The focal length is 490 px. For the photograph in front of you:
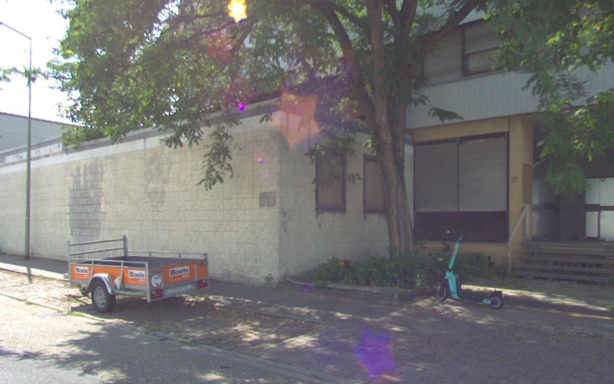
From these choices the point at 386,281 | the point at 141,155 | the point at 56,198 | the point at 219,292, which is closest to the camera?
the point at 386,281

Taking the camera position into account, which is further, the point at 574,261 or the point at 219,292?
the point at 574,261

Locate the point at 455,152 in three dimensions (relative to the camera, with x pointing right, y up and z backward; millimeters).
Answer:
(4215, 1081, -14369)

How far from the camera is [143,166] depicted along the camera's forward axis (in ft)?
45.3

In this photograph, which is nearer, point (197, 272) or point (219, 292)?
point (197, 272)

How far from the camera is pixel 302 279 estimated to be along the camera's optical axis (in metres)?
10.3

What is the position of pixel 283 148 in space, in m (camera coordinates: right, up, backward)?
(-0.50, 0.91, -10.57)

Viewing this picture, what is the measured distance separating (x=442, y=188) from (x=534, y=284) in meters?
4.17

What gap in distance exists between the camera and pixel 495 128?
1368cm

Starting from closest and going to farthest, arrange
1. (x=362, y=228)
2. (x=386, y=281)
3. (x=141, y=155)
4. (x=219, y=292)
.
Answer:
(x=386, y=281) < (x=219, y=292) < (x=362, y=228) < (x=141, y=155)

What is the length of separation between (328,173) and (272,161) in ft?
4.40

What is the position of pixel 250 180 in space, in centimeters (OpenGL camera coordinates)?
(-128, 24, -1098)

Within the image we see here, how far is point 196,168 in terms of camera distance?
12.2 metres

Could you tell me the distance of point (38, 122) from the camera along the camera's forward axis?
23726 millimetres

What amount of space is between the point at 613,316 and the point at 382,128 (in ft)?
16.9

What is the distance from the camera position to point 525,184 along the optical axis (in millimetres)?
13248

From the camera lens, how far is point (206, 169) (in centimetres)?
1196

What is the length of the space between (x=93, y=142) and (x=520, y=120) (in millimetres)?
12862

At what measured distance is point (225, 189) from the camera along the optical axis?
11.5 meters

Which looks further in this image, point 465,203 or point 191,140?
point 465,203

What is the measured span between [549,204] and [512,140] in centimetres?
336

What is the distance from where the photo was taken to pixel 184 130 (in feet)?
41.4

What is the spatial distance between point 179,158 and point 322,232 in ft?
13.9
